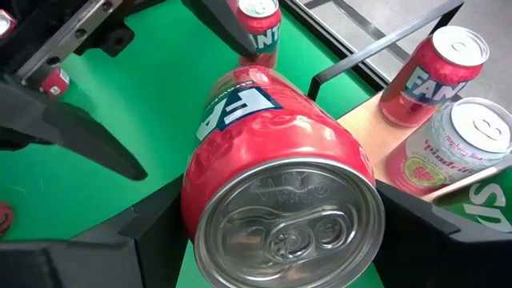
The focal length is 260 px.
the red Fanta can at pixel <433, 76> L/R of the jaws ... right
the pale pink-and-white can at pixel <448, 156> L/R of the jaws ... right
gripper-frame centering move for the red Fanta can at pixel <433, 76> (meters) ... 0.174 to the right, 0.026 up
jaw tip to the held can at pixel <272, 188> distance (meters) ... 0.044
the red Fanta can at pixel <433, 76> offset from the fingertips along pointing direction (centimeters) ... 17.8
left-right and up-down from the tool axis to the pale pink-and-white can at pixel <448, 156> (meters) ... 0.160 to the right, 0.035 down
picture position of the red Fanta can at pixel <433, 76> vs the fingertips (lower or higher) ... higher
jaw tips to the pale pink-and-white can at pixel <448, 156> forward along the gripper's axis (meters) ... 0.111
